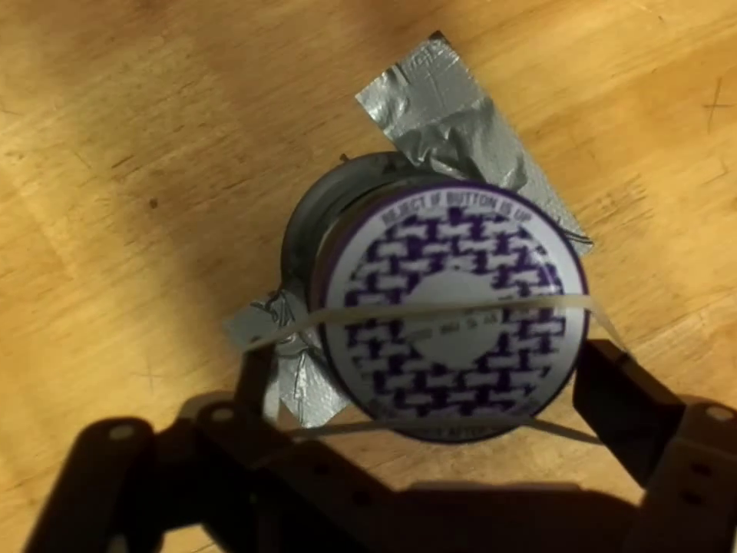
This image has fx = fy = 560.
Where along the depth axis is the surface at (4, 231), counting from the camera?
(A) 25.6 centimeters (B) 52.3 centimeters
A
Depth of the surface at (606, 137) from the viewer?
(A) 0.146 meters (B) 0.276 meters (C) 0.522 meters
B
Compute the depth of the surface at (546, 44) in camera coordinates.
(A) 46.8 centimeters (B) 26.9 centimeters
B
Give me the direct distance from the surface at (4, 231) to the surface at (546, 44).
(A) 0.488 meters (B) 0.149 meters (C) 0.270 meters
C
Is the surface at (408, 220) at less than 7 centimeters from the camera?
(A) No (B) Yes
A
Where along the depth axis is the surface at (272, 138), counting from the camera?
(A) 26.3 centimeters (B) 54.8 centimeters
A
